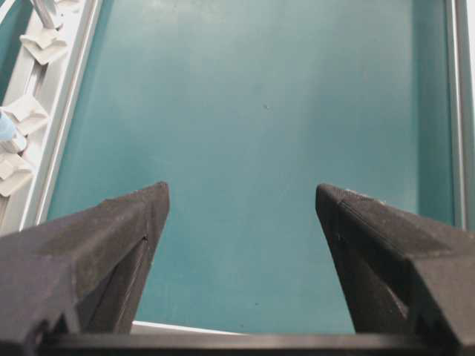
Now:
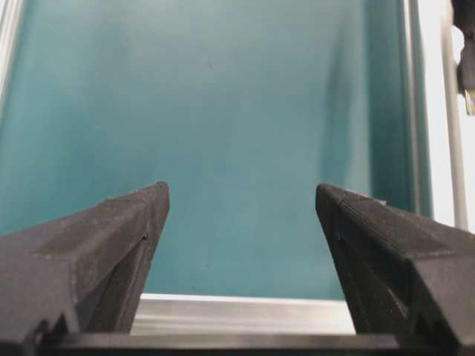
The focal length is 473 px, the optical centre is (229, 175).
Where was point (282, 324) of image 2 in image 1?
out of view
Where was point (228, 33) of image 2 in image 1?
[287, 78]
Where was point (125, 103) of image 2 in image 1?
[185, 138]
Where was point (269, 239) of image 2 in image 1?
[318, 281]
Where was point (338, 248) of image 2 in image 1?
on the gripper
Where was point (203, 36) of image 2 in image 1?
[263, 80]
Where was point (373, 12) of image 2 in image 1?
[426, 68]
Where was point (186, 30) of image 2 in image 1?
[247, 73]
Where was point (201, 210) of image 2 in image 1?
[253, 247]
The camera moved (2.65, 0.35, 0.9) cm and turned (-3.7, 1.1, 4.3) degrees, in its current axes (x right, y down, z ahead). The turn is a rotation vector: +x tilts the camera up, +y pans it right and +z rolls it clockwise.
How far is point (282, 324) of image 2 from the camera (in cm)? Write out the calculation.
Same point in image 1: out of view, so can't triangulate
Estimated depth: about 22.5 cm
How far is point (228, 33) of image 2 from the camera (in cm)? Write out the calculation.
Same point in image 1: (287, 78)
Lens distortion: small
Without the rotation = (287, 78) rotated by (3.7, -1.1, -4.3) degrees = (270, 42)
Disparity in x = 270 - 228 = 42 px
Pixels from centre = 270 - 229 = 41 px
Depth = (focal length * move right - pixels from centre * move ahead) / disparity = (473 * 2.65 - 41 * 0.9) / 42 = (1253.45 - 36.9) / 42 = 1216.55 / 42 = 29.0 cm
